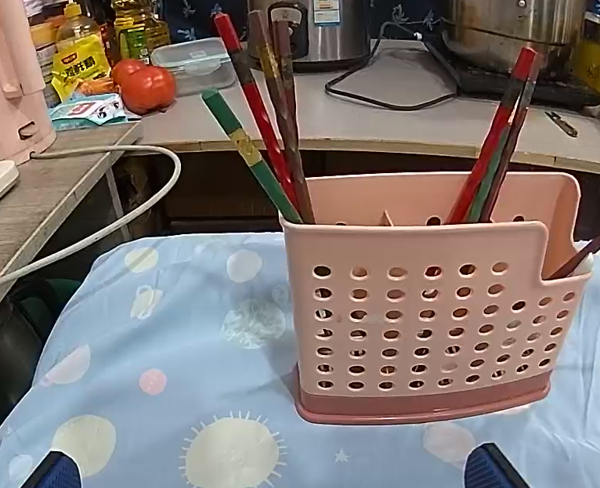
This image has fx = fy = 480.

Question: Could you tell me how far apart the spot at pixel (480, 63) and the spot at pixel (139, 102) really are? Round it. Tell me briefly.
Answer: 22 in or so.

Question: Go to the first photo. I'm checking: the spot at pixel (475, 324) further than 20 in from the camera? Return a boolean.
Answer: False

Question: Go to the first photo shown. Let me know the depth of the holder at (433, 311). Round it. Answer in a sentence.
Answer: I'd say 10 in.

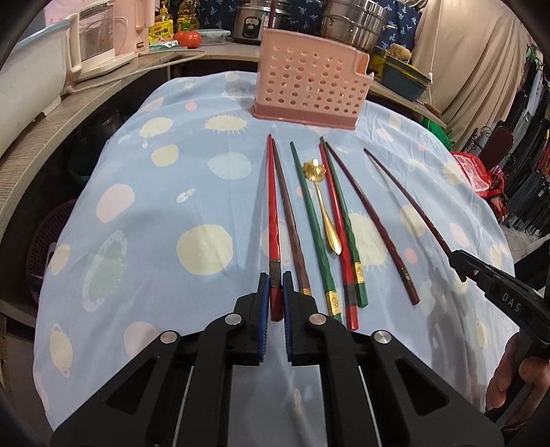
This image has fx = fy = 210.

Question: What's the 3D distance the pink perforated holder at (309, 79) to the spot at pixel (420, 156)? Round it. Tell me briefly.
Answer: Roughly 10 in.

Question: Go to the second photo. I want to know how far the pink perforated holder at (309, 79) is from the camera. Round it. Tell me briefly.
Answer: 10 in from the camera.

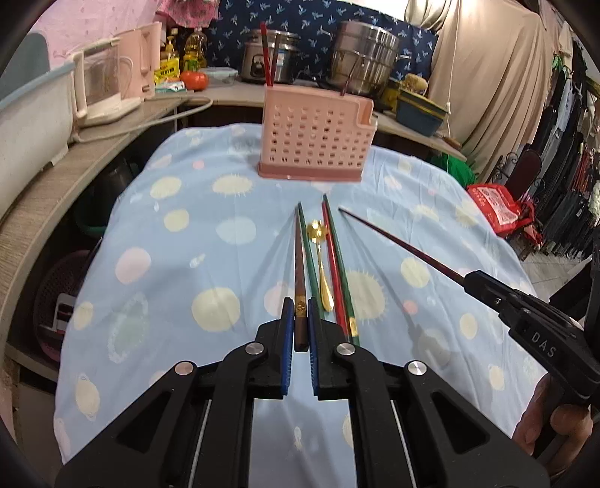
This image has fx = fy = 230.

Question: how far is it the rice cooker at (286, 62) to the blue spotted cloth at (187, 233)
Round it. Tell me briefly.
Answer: Roughly 35 in in a straight line.

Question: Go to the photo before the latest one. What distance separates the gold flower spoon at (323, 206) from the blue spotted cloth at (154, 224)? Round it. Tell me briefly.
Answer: Around 6 in.

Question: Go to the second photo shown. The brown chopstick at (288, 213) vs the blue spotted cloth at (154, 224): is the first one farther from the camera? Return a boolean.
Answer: True

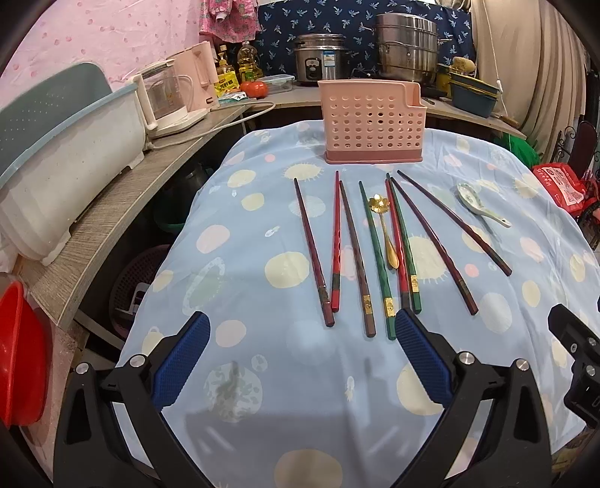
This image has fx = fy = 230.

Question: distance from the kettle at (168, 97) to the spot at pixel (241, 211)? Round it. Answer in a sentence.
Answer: I'd say 18 in.

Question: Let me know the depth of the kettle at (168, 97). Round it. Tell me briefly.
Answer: Somewhere near 18 in.

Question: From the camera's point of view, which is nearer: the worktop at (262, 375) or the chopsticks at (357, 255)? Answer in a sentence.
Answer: That's the worktop.

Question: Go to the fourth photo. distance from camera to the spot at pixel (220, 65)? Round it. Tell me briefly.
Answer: 28 in or so.

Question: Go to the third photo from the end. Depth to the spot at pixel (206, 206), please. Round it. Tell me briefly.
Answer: Somewhere near 7 in.

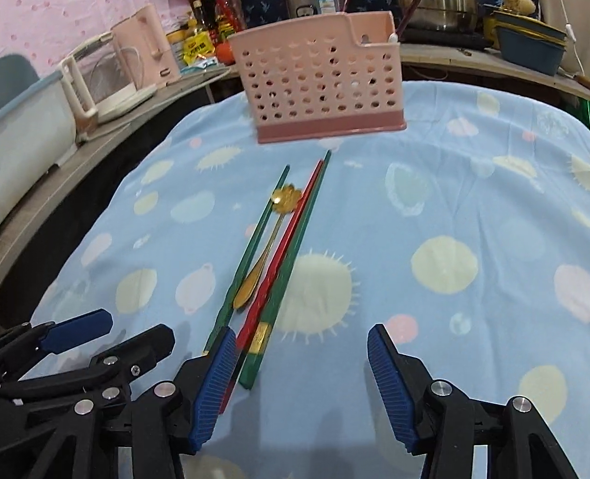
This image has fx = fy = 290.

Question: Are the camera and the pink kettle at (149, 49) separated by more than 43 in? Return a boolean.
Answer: False

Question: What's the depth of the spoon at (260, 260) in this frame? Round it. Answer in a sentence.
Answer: The spoon at (260, 260) sits about 8 in away.

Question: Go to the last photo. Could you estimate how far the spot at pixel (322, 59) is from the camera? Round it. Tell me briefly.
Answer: About 10 in.

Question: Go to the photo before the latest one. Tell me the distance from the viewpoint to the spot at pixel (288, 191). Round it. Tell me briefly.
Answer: Approximately 13 in.

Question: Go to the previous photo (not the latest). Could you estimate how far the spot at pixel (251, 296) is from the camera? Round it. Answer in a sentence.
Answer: The camera is 9 in from the spot at pixel (251, 296).

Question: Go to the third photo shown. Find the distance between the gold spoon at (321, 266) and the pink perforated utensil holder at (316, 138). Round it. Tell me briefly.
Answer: Estimated: 8 in.

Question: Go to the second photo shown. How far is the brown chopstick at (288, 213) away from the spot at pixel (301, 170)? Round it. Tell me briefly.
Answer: Somewhere around 3 in.

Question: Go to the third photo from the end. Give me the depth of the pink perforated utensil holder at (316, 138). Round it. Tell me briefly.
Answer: Somewhere near 13 in.

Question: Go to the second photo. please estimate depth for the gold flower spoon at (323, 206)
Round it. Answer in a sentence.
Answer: It's roughly 8 in from the lens.

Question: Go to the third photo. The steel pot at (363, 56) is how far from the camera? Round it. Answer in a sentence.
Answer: I'd say 25 in.

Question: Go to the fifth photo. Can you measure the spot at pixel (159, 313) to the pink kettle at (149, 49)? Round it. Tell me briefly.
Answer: Around 28 in.

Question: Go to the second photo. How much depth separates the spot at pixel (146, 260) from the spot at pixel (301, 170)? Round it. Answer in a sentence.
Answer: It's 4 in deeper.

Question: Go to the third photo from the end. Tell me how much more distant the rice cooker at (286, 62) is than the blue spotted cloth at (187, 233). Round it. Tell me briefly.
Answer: Just about 19 in.

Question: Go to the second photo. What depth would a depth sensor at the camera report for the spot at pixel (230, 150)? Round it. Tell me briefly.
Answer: Looks like 9 in.

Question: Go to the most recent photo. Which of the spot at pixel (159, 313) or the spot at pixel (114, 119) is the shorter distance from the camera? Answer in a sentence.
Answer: The spot at pixel (159, 313) is closer to the camera.

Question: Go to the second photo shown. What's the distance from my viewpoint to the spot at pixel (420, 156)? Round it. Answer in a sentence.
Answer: That's 13 in.

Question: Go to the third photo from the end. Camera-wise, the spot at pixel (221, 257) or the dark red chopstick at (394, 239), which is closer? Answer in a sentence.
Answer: The closer one is the spot at pixel (221, 257).

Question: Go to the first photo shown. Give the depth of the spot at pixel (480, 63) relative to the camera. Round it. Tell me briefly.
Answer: Looks like 30 in.

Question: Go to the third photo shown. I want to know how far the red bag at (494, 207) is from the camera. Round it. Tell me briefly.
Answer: 32 in.

